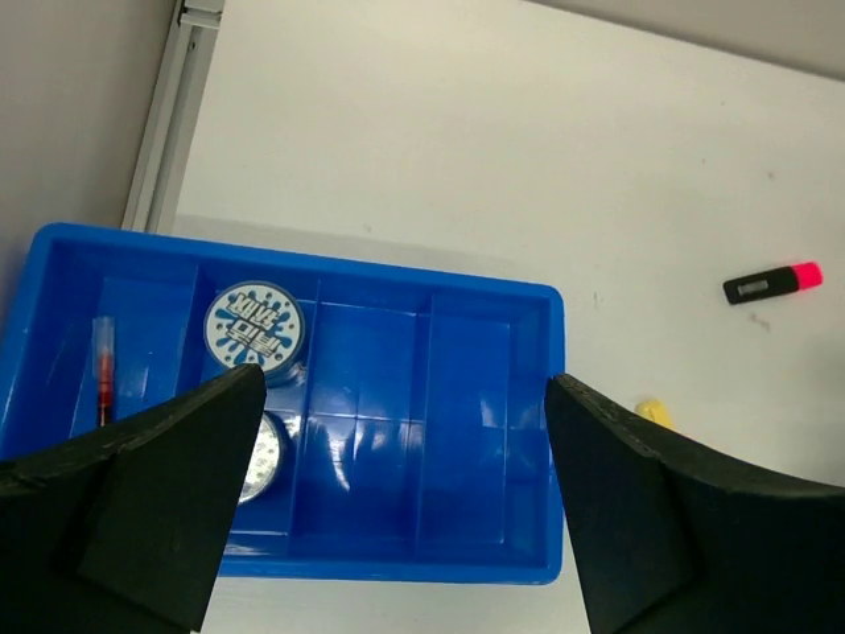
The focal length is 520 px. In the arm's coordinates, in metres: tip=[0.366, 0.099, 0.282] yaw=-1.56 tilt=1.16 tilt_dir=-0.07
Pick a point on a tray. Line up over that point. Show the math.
Tray: at (495, 435)
Where the gripper would land: (351, 434)
Error right in the image ~ 0.117 m
Error up in the image ~ 0.001 m
Image right, in the arm's axes = (cos(yaw), sin(yaw)) = (cos(-1.56), sin(-1.56)) = (0.011, -1.000)
Image up, in the arm's axes = (-sin(yaw), cos(yaw)) = (1.000, 0.011)
Move = error right * image right + error up * image up = 0.117 * (0.011, -1.000) + 0.001 * (1.000, 0.011) = (0.002, -0.117) m
New position = tip + move = (0.366, 0.099) + (0.002, -0.117) = (0.368, -0.018) m
Length of the move = sqrt(0.002**2 + (-0.117)**2) = 0.117 m
Lined up to begin with (within 0.02 m)? 0.117 >= 0.02, so no
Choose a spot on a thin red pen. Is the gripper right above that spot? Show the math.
Thin red pen: at (101, 373)
Where the gripper would land: (351, 434)
Error right in the image ~ -0.181 m
Error up in the image ~ 0.038 m
Image right, in the arm's axes = (cos(yaw), sin(yaw)) = (cos(-1.56), sin(-1.56)) = (0.011, -1.000)
Image up, in the arm's axes = (-sin(yaw), cos(yaw)) = (1.000, 0.011)
Move = error right * image right + error up * image up = -0.181 * (0.011, -1.000) + 0.038 * (1.000, 0.011) = (0.036, 0.181) m
New position = tip + move = (0.366, 0.099) + (0.036, 0.181) = (0.402, 0.280) m
Length of the move = sqrt(0.036**2 + 0.181**2) = 0.185 m
Lined up (within 0.02 m)? 0.185 >= 0.02, so no
